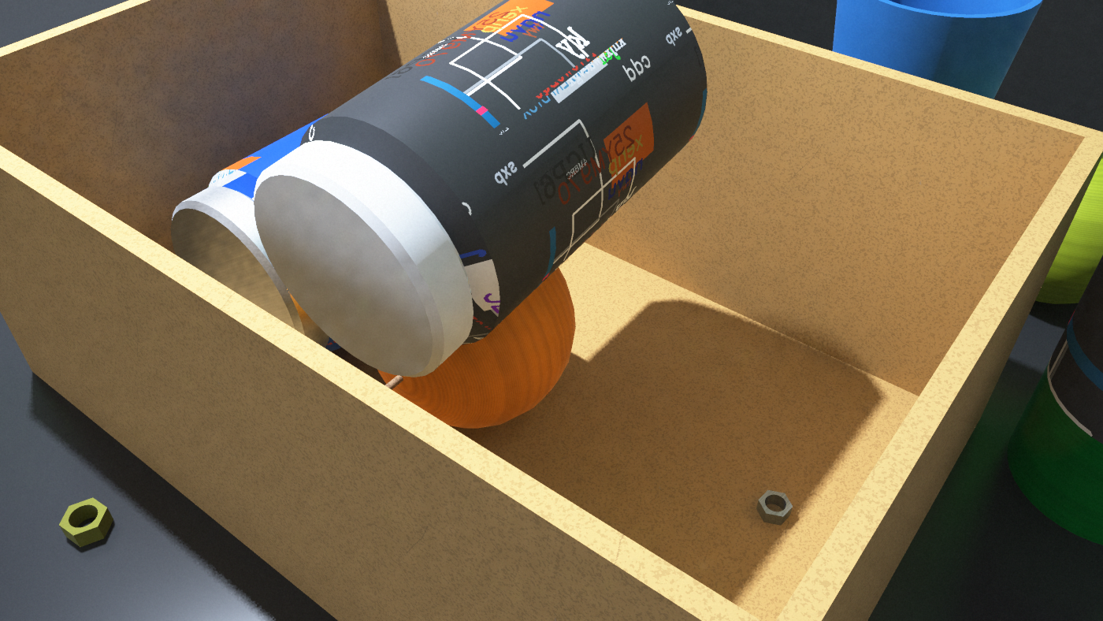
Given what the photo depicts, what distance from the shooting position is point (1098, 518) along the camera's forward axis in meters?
0.293

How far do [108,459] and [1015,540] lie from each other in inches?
12.20

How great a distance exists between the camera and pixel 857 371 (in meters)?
0.353

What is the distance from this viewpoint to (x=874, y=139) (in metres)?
0.298

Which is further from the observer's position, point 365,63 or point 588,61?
point 365,63

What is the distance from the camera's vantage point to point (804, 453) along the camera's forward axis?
323 mm

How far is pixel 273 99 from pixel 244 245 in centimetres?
11.2

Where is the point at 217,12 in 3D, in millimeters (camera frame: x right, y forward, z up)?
(-128, 350, 114)

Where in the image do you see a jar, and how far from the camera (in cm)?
(477, 172), 21.9 cm

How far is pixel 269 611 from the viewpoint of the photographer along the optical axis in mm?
280

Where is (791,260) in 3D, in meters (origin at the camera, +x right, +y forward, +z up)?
(0.090, 0.346, 0.019)

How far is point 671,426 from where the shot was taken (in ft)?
1.089

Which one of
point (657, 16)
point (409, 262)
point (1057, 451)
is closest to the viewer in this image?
point (409, 262)

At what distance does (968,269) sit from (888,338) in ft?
0.147

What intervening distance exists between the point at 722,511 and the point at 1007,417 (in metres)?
0.120

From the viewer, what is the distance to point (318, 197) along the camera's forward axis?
213mm

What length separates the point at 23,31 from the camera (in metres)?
0.581

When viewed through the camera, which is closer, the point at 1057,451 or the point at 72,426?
the point at 1057,451
